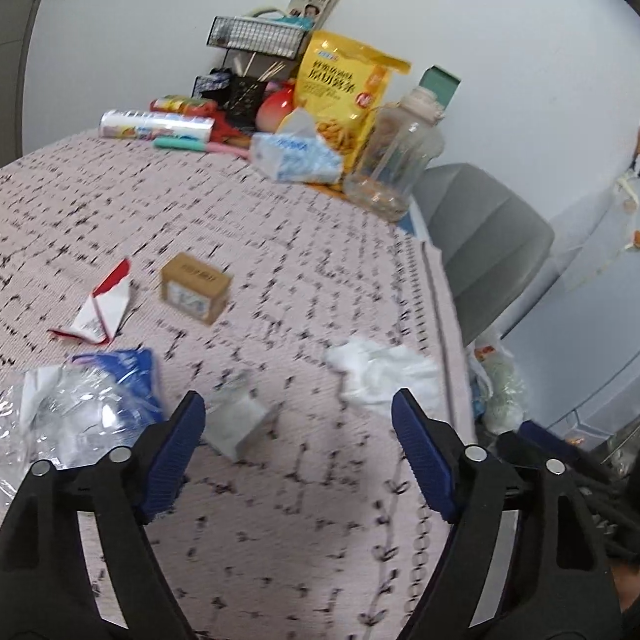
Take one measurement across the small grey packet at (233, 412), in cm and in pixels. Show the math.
Actual size: about 3.7 cm
Opposite edges: (210, 394), (258, 432)
Apparent size = sqrt((258 - 210)^2 + (432 - 394)^2) = 61 px
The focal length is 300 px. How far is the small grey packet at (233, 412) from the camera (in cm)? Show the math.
Depth = focal length * actual size / apparent size = 300 * 3.7 / 61 = 18.2 cm
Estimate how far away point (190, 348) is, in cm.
19.3
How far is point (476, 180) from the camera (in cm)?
67.5
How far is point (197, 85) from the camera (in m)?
0.622
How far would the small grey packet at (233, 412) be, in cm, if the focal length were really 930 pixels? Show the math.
Depth = focal length * actual size / apparent size = 930 * 3.7 / 61 = 56.4 cm
